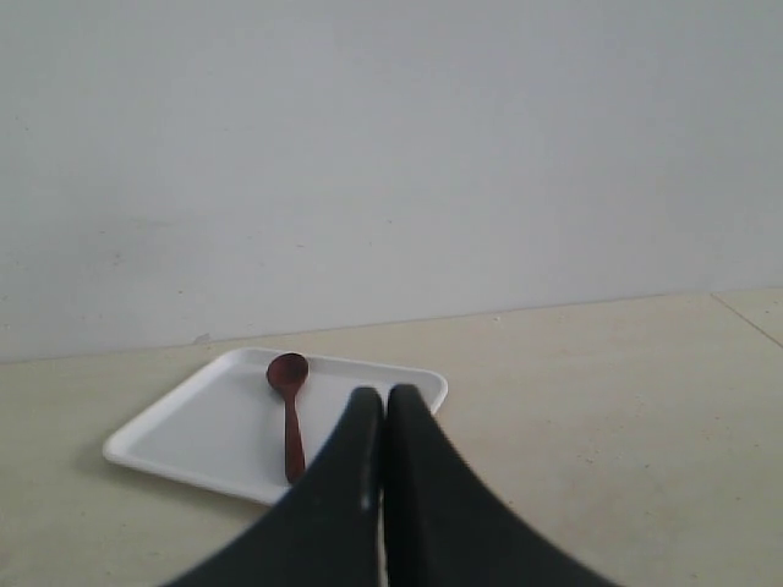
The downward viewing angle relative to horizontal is 23°.
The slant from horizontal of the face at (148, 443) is 1°.
